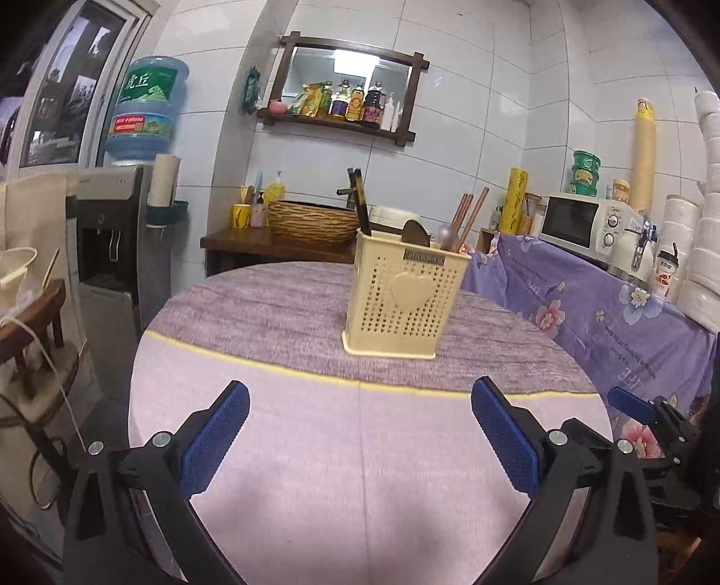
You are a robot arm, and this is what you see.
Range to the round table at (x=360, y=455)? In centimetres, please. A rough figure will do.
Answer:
21cm
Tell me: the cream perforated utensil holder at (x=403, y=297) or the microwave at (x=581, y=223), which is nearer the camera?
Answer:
The cream perforated utensil holder
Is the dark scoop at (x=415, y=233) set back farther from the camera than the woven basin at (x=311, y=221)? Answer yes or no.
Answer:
No
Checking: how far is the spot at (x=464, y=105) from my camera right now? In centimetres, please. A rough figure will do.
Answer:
115cm
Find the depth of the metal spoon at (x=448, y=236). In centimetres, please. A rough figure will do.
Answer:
37cm
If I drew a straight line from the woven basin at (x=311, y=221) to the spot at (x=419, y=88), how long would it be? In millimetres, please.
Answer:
984mm
